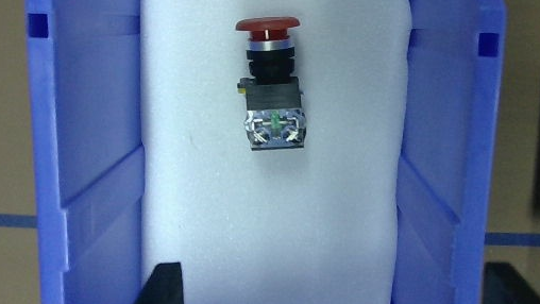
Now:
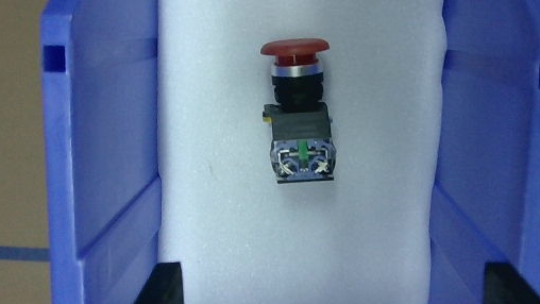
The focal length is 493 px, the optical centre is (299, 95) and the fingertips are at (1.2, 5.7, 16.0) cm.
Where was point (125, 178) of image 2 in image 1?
[108, 143]
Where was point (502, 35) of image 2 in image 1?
[455, 12]
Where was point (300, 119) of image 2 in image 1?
[272, 90]
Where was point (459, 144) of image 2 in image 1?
[419, 114]
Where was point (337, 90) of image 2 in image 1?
[309, 66]
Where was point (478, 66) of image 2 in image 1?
[437, 42]
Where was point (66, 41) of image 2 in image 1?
[48, 10]
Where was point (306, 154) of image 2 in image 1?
[278, 123]
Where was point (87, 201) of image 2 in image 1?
[71, 160]
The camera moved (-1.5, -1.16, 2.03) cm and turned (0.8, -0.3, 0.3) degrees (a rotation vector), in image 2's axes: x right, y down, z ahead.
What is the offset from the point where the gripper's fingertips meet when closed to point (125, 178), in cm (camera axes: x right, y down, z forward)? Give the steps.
In image 1: (108, 143)
Lens distortion: small
Without the rotation = (108, 143) rotated by (-0.8, 0.3, -0.3) degrees = (111, 151)
Disparity in y = 151 − 178 = -27 px
Pixels from centre = 151 − 95 = 56 px
Depth = (focal length × move down − pixels from centre × move ahead) / disparity = (493 × (-1.16) − 56 × 2.03) / (-27) = (-571.88 − 113.68) / (-27) = -685.56 / (-27) = 25.4 cm
Right of the camera = (x − centre x) × depth / focal length = (125 − 299) × 25.4 / 493 = -9.0 cm
Down from the camera = (y − centre y) × depth / focal length = (178 − 95) × 25.4 / 493 = 4.3 cm
Offset = (right, down, depth) − fingertips = (-9.0, 4.3, 25.4) − (1.2, 5.7, 16.0) = (-10.2, -1.4, 9.4) cm
Between the fingers? no
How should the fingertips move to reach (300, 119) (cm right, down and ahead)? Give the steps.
In image 1: (272, 90)
Lens distortion: small
Without the rotation = (272, 90) rotated by (-0.8, 0.3, -0.3) degrees = (275, 97)
Disparity in x = 275 − 300 = -25 px
Pixels from centre = 275 − 299 = -24 px
Depth = (focal length × move right − pixels from centre × move ahead) / disparity = (493 × (-1.5) − (-24) × 2.03) / (-25) = (-739.5 − (-48.72)) / (-25) = -690.78 / (-25) = 27.6 cm
Right of the camera = (x − centre x) × depth / focal length = (300 − 299) × 27.6 / 493 = 0.1 cm
Down from the camera = (y − centre y) × depth / focal length = (119 − 95) × 27.6 / 493 = 1.3 cm
Offset = (right, down, depth) − fingertips = (0.1, 1.3, 27.6) − (1.2, 5.7, 16.0) = (-1.1, -4.4, 11.6) cm
Between the fingers? no
